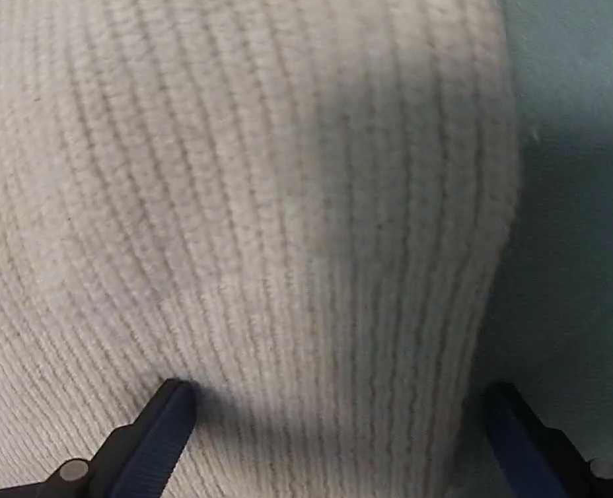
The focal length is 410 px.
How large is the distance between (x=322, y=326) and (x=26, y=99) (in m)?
0.11

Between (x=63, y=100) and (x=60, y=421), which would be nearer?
(x=63, y=100)

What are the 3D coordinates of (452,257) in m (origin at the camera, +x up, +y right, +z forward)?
(-0.002, 0.035, 0.093)

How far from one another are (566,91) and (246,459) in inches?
5.94

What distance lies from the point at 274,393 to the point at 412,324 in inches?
1.70

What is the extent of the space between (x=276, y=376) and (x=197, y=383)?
24mm

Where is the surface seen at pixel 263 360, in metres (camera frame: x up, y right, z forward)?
(-0.030, -0.012, 0.106)

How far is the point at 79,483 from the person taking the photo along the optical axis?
2.55 inches

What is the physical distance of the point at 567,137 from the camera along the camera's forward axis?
9.8 cm

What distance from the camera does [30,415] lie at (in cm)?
12.2

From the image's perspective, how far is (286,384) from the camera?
0.11 metres

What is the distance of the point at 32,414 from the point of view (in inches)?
4.78

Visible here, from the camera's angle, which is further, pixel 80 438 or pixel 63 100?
pixel 80 438

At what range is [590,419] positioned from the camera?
111 mm

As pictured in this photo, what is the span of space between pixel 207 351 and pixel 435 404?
0.216 ft

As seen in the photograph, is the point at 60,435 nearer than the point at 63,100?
No

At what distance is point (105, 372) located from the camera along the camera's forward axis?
113 mm

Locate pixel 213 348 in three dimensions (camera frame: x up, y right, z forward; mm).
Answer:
(-27, -26, 108)

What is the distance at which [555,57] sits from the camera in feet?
0.31

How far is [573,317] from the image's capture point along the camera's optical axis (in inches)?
4.20
